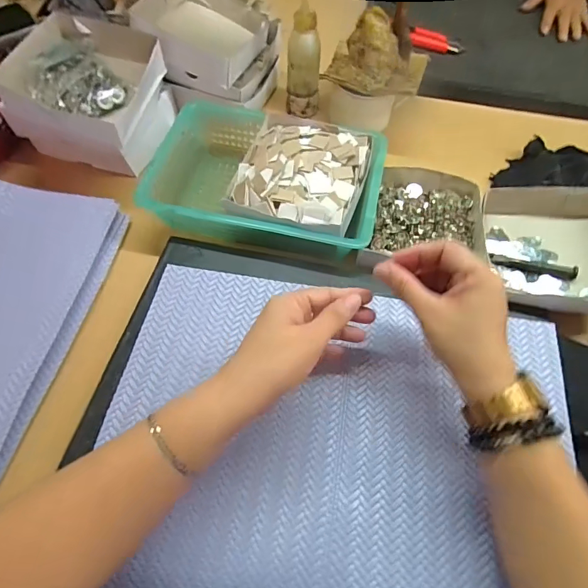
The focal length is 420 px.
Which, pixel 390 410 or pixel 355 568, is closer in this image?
pixel 355 568

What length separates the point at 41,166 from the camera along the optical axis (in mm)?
562

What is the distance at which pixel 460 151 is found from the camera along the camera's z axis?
555 mm

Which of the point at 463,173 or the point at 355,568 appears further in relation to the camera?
the point at 463,173

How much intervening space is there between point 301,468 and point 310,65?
1.536 ft

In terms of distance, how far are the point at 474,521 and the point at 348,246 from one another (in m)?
0.263

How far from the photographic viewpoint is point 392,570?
305mm

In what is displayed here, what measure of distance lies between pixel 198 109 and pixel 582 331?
0.497 metres

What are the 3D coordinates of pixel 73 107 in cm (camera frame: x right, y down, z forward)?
(-23.2, -19.7, 45.5)

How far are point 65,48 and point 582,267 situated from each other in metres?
0.609

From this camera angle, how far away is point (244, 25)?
1.856 ft

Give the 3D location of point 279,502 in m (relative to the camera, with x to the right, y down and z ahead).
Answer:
(-0.011, 0.164, 0.327)

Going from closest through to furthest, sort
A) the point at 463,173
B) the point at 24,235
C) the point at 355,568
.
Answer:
the point at 355,568 → the point at 24,235 → the point at 463,173

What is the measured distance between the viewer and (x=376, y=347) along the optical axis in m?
0.395

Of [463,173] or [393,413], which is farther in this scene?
[463,173]

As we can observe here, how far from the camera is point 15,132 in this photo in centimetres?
50.3

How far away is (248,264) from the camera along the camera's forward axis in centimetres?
44.3

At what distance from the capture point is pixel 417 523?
322 mm

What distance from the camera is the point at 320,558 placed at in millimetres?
308

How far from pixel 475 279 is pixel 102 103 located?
1.369ft

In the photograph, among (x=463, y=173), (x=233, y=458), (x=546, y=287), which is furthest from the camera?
(x=463, y=173)

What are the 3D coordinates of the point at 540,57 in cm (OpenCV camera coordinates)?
(38.2, -36.6, 64.8)

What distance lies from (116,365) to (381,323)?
0.816 ft
